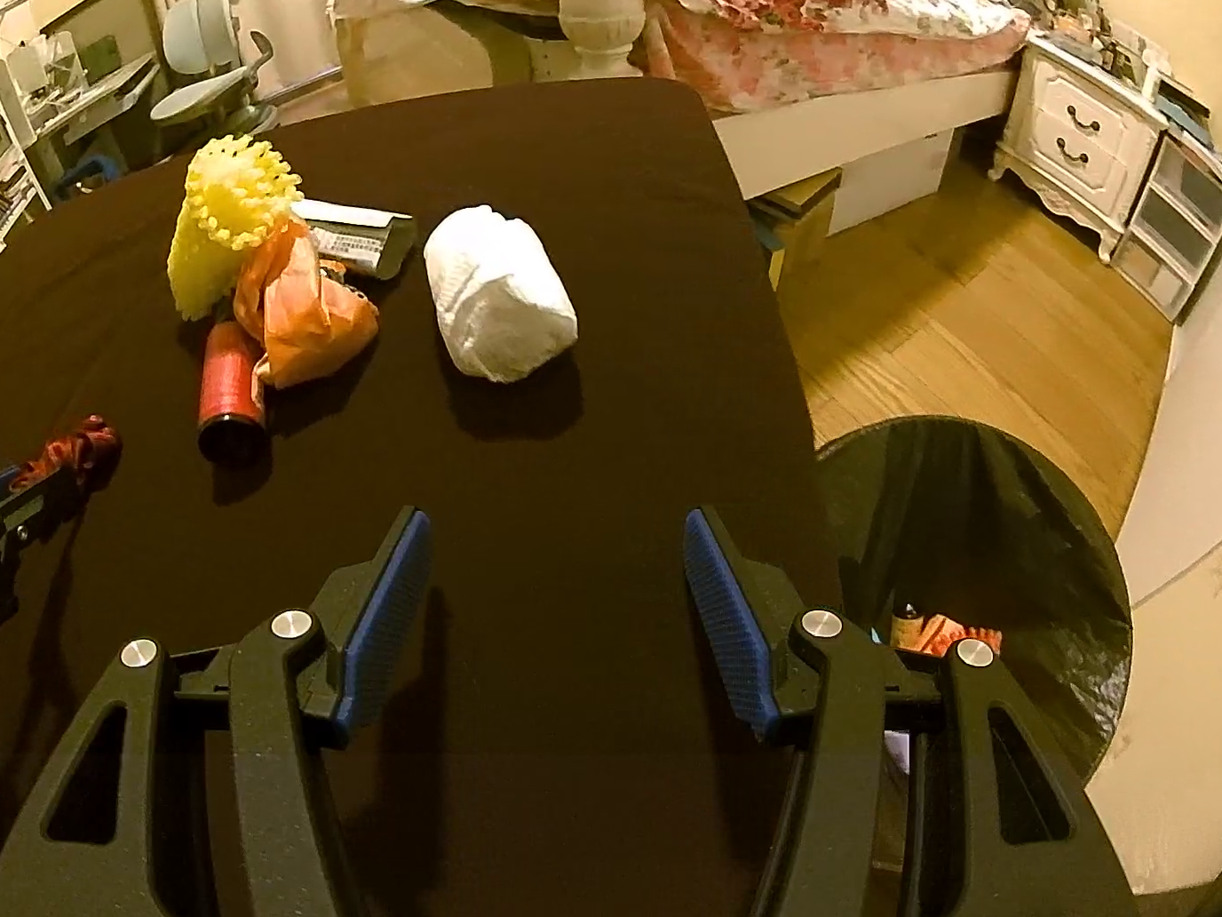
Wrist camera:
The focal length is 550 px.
Which half of the frame is the worse place to drop a tool that must not touch the part of the black bag seen at (994, 511), right or left?
Answer: right
Suppose a fan blew on the black bag seen at (994, 511) from the side that faces the centre of the picture. Which way would it get pushed, left or right?
Answer: right
